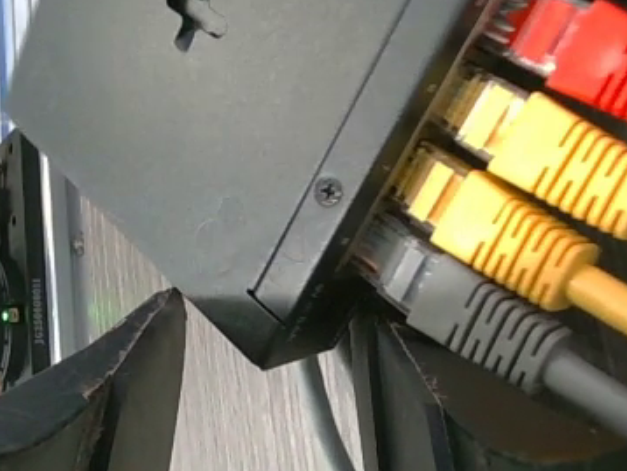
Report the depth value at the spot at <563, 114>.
Somewhere near 93 mm.
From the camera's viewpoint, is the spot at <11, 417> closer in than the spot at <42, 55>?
yep
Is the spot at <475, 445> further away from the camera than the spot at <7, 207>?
nope
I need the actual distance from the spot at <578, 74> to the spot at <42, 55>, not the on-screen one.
About 116 mm, straight-line.
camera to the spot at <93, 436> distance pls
It's 80 mm away.
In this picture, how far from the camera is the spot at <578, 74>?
That's 92 mm.
